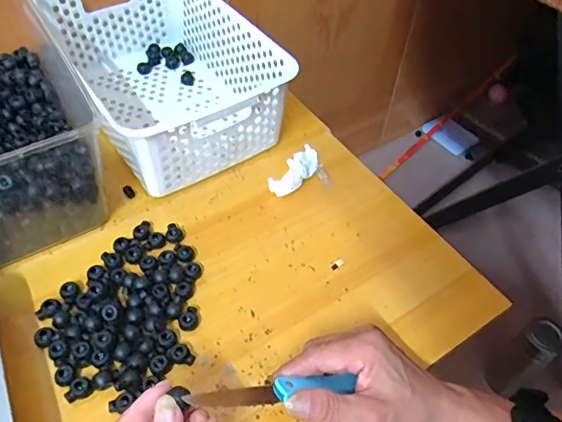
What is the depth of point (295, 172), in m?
0.552
